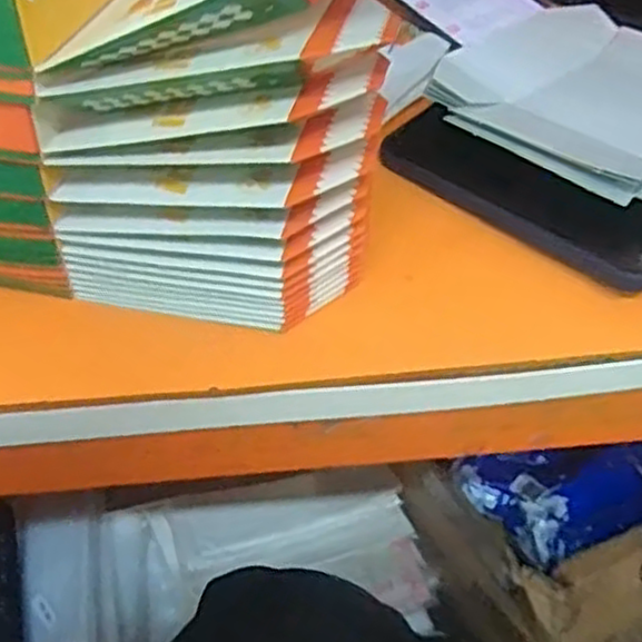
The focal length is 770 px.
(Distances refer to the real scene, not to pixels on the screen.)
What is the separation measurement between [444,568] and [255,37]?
0.76 metres

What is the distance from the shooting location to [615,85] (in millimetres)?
479

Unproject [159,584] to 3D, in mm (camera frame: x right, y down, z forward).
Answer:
(-194, 310, 880)

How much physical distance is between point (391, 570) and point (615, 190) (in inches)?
23.89

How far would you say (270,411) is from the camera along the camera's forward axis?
0.36m

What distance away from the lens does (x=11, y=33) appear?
0.28 m

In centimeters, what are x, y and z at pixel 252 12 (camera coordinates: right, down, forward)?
(-2.7, -11.2, 28.2)

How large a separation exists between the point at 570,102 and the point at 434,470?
560mm

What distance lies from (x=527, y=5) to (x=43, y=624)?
0.77 metres

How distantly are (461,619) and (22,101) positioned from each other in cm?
79.5

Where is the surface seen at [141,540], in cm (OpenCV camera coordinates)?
(-22.6, 27.1, 92.3)

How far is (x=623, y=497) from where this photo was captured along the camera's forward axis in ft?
2.73

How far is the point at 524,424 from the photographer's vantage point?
1.331 feet

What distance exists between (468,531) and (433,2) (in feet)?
1.97

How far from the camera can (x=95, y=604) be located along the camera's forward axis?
2.818 ft

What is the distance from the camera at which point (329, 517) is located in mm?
927

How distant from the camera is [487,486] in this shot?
86.5 cm

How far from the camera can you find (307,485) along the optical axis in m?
0.96
